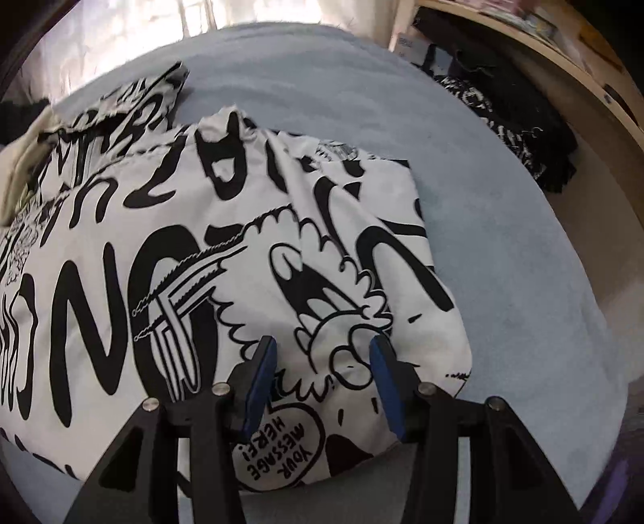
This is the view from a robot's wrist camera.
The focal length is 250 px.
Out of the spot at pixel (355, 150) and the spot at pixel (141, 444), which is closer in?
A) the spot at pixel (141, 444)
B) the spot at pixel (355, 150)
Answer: A
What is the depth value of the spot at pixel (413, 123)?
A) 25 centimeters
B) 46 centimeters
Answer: A
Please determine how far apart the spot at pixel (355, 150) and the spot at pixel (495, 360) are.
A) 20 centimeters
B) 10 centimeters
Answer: A
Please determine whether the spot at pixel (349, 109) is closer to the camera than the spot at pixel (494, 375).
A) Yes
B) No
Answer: B
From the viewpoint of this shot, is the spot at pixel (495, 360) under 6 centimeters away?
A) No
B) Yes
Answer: A
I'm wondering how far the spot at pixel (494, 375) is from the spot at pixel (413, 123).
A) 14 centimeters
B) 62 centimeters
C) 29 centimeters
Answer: C
